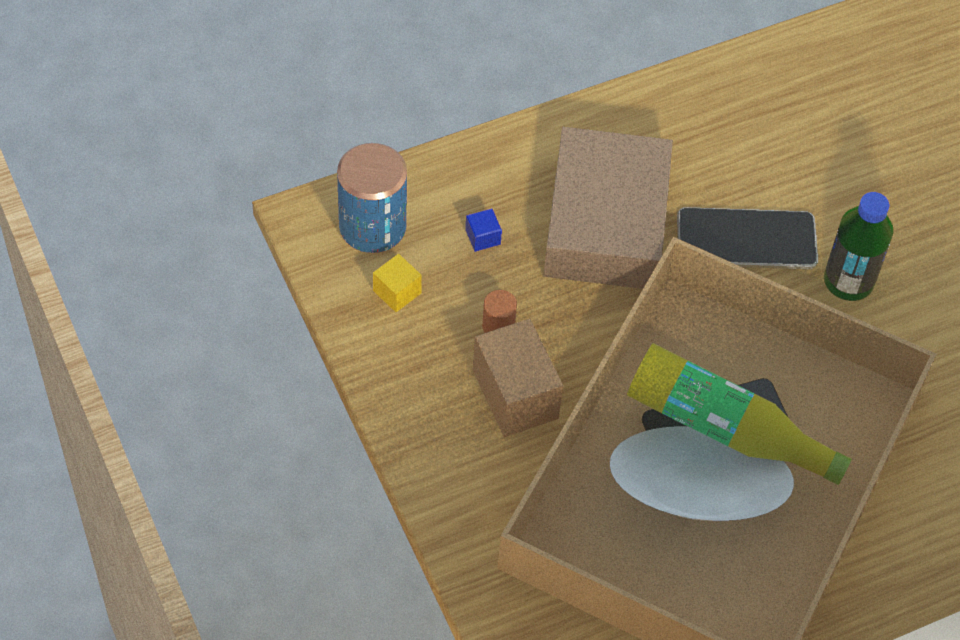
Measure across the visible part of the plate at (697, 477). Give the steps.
Actual size ≈ 17.8 cm
Edges: (617, 448), (778, 506)
Apparent size = sqrt((778 - 617)^2 + (506 - 448)^2) = 171 px
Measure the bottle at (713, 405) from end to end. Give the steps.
Actual size ≈ 23.2 cm
Edges: (638, 368), (845, 472)
Apparent size = sqrt((845 - 638)^2 + (472 - 368)^2) = 232 px
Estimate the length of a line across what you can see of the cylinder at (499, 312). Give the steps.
Actual size ≈ 4.0 cm
Edges: (499, 290), (499, 327)
Apparent size = 327 - 290 = 37 px
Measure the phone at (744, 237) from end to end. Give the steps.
Actual size ≈ 15.2 cm
Edges: (678, 235), (816, 240)
Apparent size = sqrt((816 - 678)^2 + (240 - 235)^2) = 138 px
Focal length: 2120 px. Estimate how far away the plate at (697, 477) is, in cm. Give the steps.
Depth = focal length * actual size / apparent size = 2120 * 17.8 / 171 = 220.7 cm
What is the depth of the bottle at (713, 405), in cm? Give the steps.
Depth = focal length * actual size / apparent size = 2120 * 23.2 / 232 = 212.0 cm
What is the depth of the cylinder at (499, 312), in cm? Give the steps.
Depth = focal length * actual size / apparent size = 2120 * 4.0 / 37 = 229.2 cm
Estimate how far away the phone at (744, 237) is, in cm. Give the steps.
Depth = focal length * actual size / apparent size = 2120 * 15.2 / 138 = 233.5 cm
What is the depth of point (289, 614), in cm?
308.9
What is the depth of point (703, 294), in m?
2.30
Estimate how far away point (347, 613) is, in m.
3.09
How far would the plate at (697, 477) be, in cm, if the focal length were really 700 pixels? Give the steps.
Depth = focal length * actual size / apparent size = 700 * 17.8 / 171 = 72.9 cm
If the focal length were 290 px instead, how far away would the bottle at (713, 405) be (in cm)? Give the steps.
Depth = focal length * actual size / apparent size = 290 * 23.2 / 232 = 29.0 cm
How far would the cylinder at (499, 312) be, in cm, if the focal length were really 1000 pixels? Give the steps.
Depth = focal length * actual size / apparent size = 1000 * 4.0 / 37 = 108.1 cm
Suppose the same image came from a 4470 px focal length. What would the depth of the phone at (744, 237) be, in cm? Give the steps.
Depth = focal length * actual size / apparent size = 4470 * 15.2 / 138 = 492.3 cm
